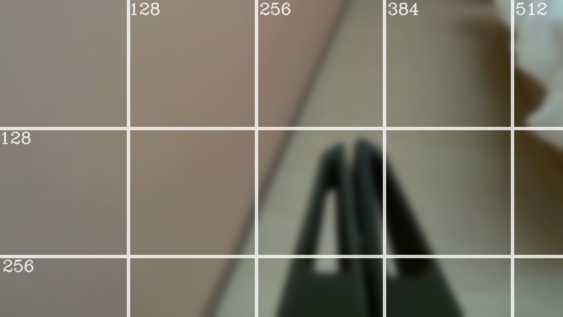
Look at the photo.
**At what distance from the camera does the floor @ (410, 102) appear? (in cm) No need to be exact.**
150

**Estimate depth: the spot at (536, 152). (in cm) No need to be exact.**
121

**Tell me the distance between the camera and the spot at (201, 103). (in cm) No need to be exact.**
66

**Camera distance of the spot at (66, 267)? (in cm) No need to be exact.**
41

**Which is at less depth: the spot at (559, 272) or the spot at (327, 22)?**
spot at (559, 272)

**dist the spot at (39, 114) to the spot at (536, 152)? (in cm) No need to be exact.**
135

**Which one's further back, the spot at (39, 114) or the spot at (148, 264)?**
spot at (148, 264)

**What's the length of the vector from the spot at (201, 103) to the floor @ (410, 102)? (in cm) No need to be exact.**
106

